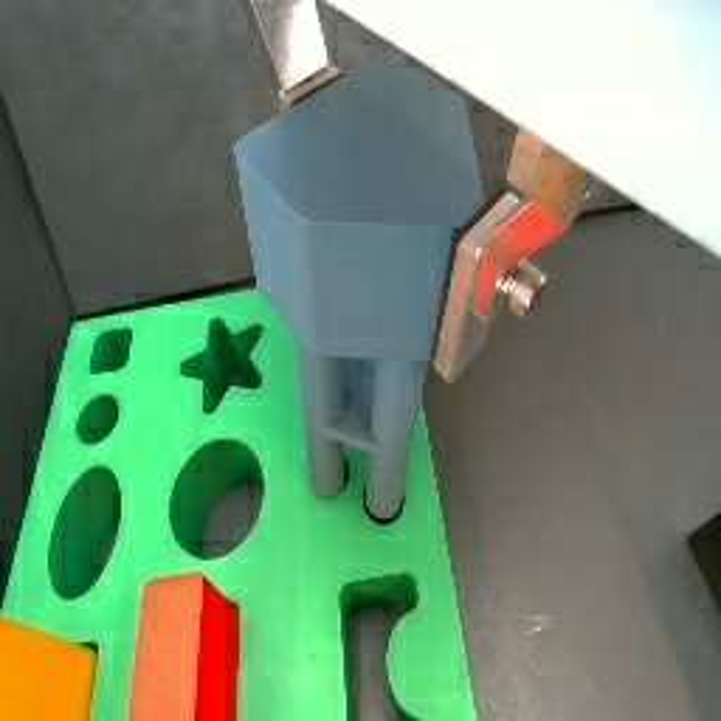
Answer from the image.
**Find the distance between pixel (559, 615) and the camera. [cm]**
25.0 cm

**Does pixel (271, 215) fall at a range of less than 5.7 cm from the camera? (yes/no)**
No

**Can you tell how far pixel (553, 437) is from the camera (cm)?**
29.7 cm

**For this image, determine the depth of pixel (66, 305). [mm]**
362 mm

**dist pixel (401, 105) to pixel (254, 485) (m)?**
0.205 m

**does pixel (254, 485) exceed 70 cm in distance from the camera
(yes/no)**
No

